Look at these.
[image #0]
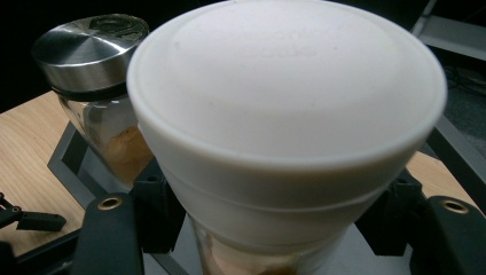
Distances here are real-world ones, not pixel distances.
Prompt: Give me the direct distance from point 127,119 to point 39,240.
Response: 22.1cm

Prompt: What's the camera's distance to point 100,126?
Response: 13.5cm

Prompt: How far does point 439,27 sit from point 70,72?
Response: 192.7cm

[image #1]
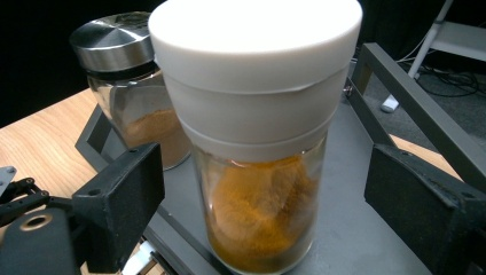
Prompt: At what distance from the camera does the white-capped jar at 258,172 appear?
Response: 8.5cm

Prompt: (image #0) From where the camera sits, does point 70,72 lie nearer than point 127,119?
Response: yep

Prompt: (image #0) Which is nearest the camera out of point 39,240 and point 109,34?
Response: point 109,34

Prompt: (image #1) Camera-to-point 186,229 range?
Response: 17.2cm

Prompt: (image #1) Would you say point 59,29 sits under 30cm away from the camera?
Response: nope

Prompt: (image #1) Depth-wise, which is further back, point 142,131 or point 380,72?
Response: point 380,72

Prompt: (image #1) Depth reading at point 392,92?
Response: 19.2cm

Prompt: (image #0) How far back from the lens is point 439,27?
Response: 145.6cm

